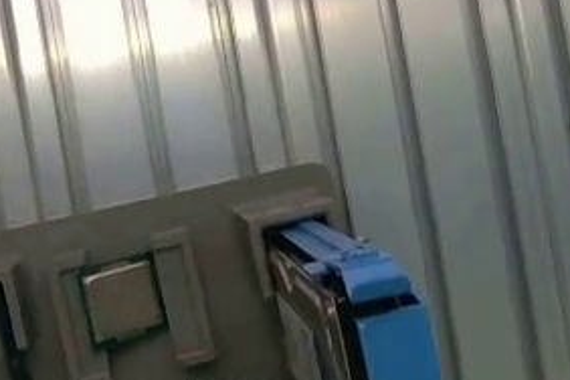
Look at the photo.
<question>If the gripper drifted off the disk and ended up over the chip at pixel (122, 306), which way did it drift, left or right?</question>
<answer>left</answer>
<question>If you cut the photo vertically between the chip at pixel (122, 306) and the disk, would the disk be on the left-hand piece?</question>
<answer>no</answer>
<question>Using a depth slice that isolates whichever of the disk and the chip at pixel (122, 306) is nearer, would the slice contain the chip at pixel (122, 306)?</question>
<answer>no</answer>
